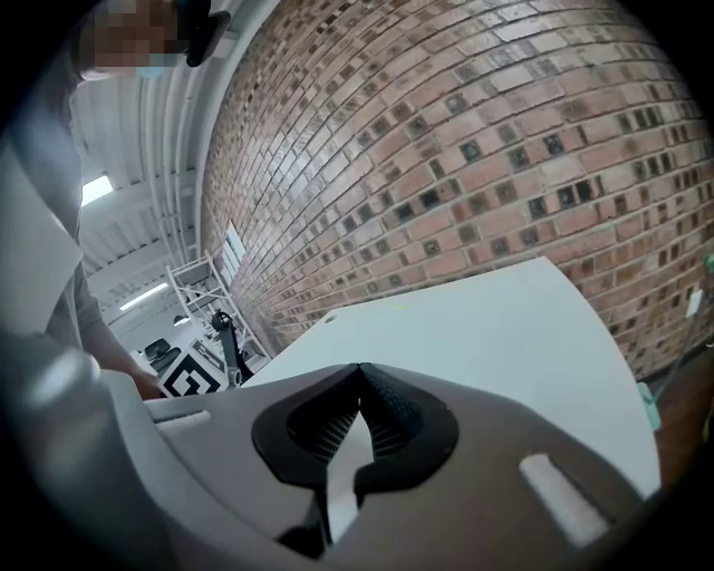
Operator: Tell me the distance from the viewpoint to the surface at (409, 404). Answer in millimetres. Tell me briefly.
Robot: Measured from the camera, the surface at (409, 404) is 63 millimetres away.
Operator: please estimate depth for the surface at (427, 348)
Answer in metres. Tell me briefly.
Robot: The estimated depth of the surface at (427, 348) from the camera is 0.272 metres.
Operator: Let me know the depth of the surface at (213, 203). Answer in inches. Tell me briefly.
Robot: The range from the camera to the surface at (213, 203) is 48.2 inches.
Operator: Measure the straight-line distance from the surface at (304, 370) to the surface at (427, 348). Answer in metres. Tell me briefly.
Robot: Going straight from the surface at (304, 370) to the surface at (427, 348) covers 0.320 metres.
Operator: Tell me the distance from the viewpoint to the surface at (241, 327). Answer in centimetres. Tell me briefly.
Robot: Looking through the camera, the surface at (241, 327) is about 220.6 centimetres away.
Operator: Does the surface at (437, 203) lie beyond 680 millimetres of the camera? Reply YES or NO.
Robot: NO
